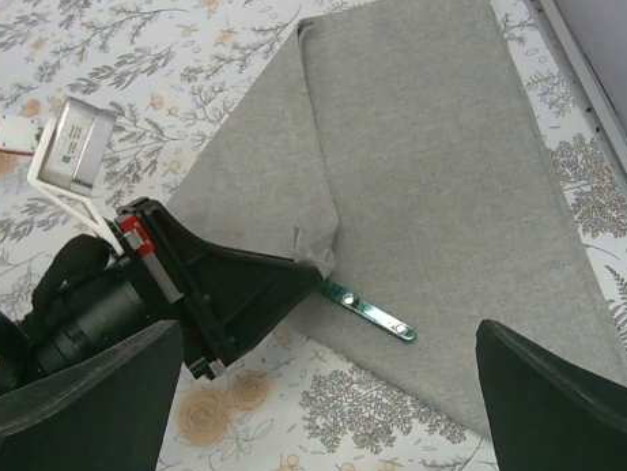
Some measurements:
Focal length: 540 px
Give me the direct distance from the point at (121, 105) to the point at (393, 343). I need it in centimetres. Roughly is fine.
33
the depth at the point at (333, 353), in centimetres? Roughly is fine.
41
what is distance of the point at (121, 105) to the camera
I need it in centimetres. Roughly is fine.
51
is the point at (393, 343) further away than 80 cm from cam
No.
